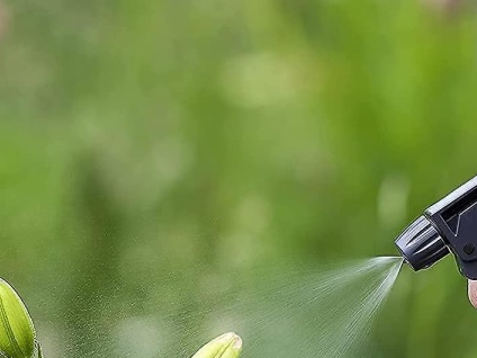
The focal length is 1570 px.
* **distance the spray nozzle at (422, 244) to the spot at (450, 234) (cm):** 1.3
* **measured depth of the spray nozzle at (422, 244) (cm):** 63.6
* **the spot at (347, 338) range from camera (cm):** 69.9
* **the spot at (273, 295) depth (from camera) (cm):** 69.9
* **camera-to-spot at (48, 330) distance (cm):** 63.3
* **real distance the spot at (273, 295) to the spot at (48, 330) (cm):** 11.3
